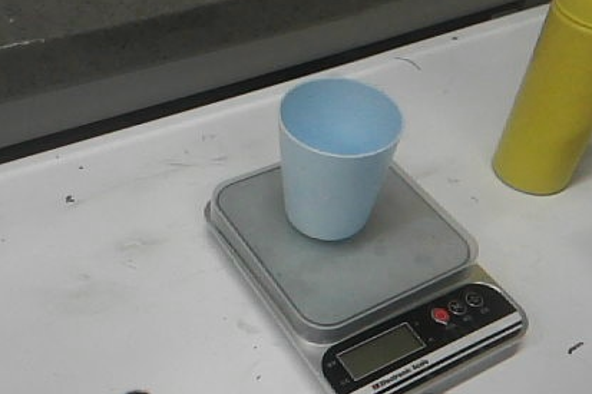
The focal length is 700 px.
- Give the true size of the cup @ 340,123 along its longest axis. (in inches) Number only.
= 3.9
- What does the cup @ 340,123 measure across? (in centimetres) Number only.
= 6.4
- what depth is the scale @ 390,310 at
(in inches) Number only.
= 17.4
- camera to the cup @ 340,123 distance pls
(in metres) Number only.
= 0.451
